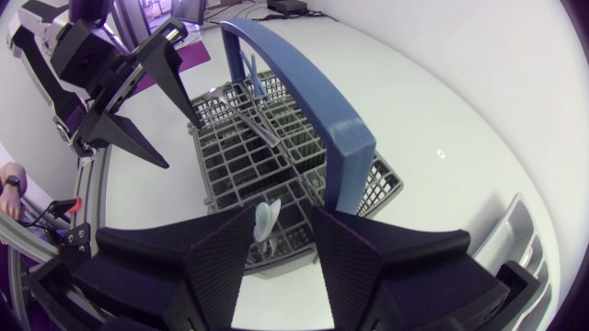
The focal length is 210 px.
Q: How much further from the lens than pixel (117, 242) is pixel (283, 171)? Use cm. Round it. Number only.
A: 13
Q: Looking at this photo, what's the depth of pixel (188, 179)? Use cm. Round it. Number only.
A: 31
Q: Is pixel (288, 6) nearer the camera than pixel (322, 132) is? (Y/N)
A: N
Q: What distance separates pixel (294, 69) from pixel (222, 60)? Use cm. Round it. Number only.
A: 57
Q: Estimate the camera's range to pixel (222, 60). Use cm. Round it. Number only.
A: 56
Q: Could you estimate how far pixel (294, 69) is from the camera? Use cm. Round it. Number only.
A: 9
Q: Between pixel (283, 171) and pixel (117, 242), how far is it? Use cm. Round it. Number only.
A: 14
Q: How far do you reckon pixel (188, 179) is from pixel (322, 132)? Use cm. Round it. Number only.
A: 30
